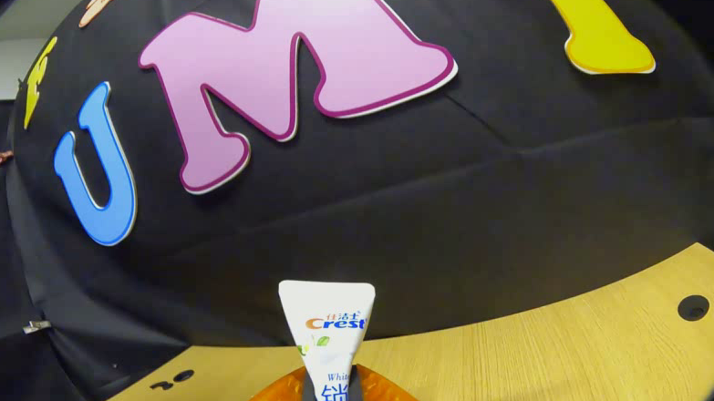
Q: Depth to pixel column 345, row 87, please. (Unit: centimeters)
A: approx. 28.3 cm
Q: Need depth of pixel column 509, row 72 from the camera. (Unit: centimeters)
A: approx. 24.3 cm
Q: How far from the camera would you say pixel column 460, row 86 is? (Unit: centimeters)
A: approx. 25.9 cm
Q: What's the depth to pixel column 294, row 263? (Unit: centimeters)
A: approx. 35.8 cm
